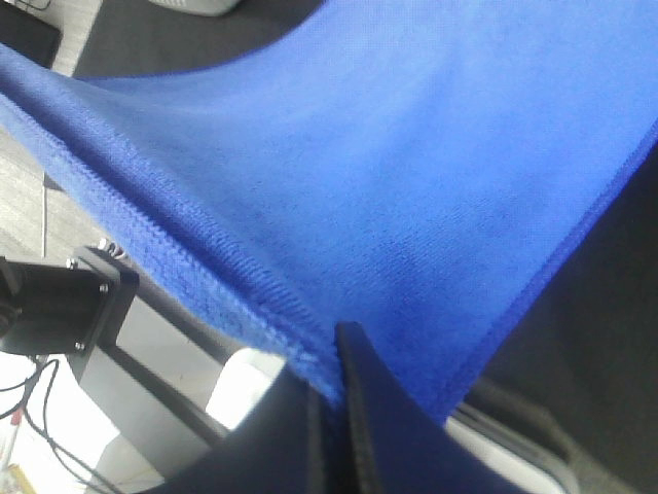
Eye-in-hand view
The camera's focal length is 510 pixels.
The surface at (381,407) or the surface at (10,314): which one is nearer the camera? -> surface at (381,407)
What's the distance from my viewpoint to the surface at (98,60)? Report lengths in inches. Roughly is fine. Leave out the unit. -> 28
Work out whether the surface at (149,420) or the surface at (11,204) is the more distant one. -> surface at (11,204)
